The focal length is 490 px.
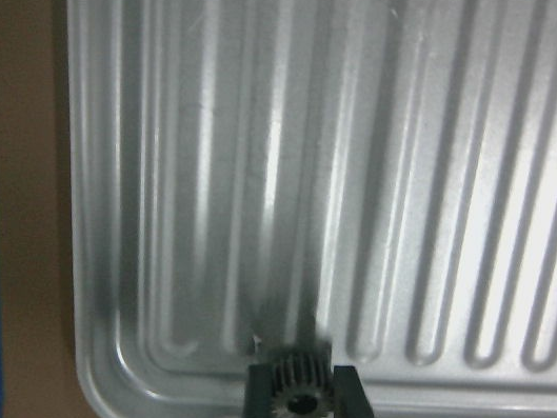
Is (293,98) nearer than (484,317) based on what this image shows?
Yes

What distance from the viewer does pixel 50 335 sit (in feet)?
0.510

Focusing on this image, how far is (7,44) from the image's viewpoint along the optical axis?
13.4 cm

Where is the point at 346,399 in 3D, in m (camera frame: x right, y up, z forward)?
(0.019, -0.052, 0.133)

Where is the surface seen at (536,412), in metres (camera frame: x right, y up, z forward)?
(0.090, -0.071, 0.172)

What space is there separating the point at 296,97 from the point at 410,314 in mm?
79

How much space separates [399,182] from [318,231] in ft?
0.093

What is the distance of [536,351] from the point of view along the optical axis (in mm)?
166

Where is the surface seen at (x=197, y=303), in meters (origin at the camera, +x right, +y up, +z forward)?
(-0.026, -0.030, 0.154)

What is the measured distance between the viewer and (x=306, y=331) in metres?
0.159

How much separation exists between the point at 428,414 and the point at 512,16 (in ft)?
0.424

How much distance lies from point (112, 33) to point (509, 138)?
118 mm

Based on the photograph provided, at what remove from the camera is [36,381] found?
0.159m

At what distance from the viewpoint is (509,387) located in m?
0.169

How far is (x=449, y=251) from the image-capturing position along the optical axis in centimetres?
15.6

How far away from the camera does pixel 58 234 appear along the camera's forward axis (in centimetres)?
14.8

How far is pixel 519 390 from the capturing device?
17.0 cm

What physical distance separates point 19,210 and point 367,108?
10.8 centimetres

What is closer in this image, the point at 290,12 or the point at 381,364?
the point at 290,12

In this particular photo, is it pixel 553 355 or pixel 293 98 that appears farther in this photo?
pixel 553 355

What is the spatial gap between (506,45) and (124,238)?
0.125m
